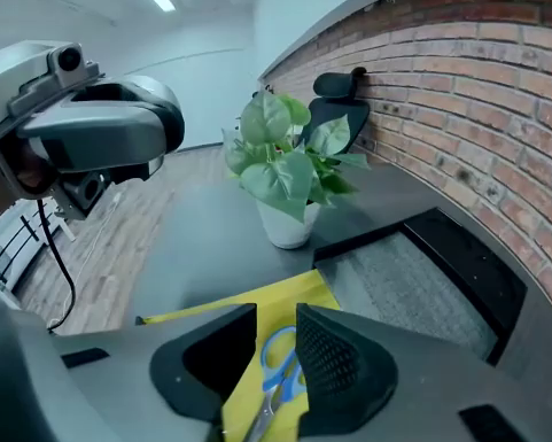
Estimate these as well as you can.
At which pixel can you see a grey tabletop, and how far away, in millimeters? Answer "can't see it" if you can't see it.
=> (195, 233), 329 mm
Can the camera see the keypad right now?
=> nope
